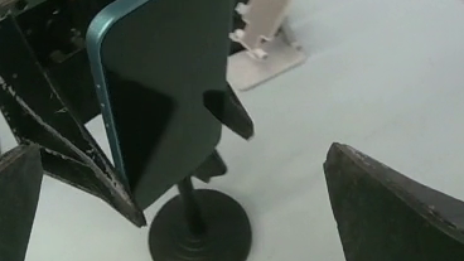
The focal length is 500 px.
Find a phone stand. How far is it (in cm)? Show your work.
Location: (199, 235)
Edges: (156, 217), (243, 260)
Size in pixels = √((243 - 156)² + (260 - 217)²) = 97 px
Actual size ≈ 10.7 cm
Distance from the camera = focal length · actual size / size in pixels = 500 · 10.7 / 97 = 55.2 cm
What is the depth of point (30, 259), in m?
0.557
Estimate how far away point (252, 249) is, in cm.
51.8
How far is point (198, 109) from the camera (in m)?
0.253
